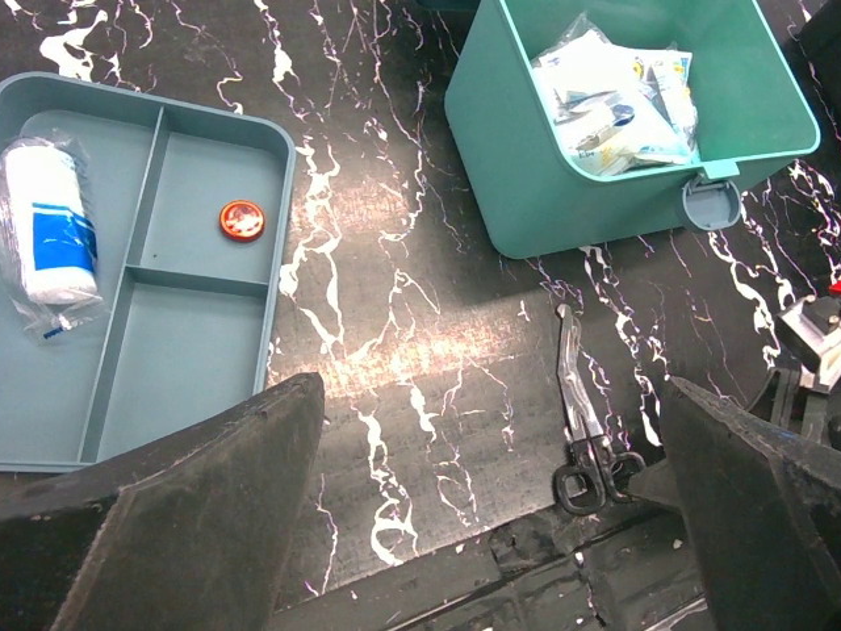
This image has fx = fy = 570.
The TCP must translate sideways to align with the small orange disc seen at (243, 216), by 15.5 centimetres left.
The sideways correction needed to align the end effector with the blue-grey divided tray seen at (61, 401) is 22.6 centimetres left.
